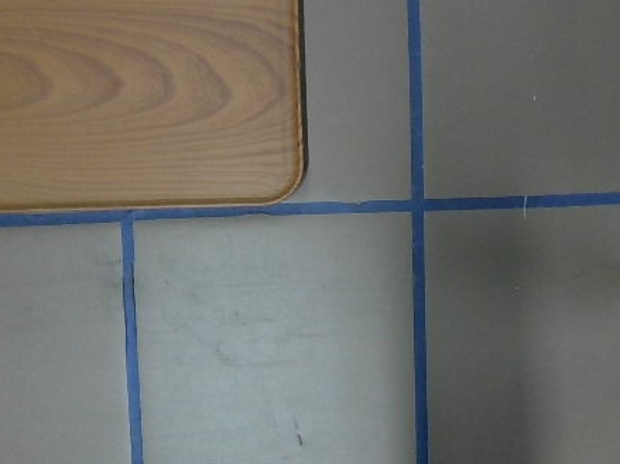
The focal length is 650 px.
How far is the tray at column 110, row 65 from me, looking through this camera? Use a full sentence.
The tray at column 110, row 65 has a depth from the camera of 54.6 cm.
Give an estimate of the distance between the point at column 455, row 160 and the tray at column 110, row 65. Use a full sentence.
As the crow flies, the point at column 455, row 160 to the tray at column 110, row 65 is 29.1 cm.
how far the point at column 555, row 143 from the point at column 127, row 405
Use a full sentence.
Measured in 3D, the distance from the point at column 555, row 143 to the point at column 127, row 405 is 41.7 cm.
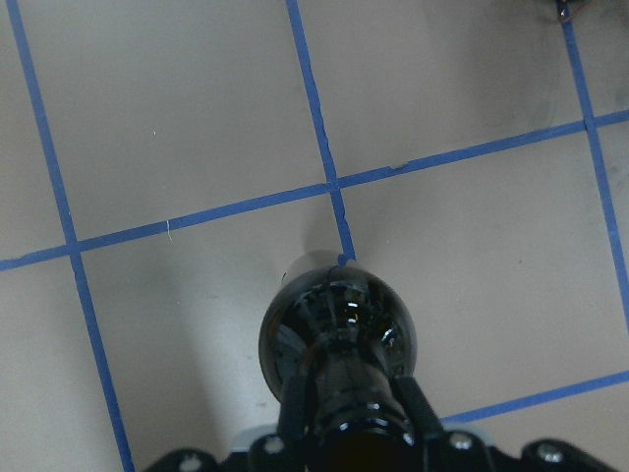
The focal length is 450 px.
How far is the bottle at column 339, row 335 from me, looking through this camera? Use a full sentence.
The bottle at column 339, row 335 has a depth from the camera of 17.9 cm.
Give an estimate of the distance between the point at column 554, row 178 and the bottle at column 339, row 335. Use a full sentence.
As the crow flies, the point at column 554, row 178 to the bottle at column 339, row 335 is 32.9 cm.
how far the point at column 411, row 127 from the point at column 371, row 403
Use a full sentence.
Measured in 3D, the distance from the point at column 411, row 127 to the point at column 371, row 403 is 33.0 cm.
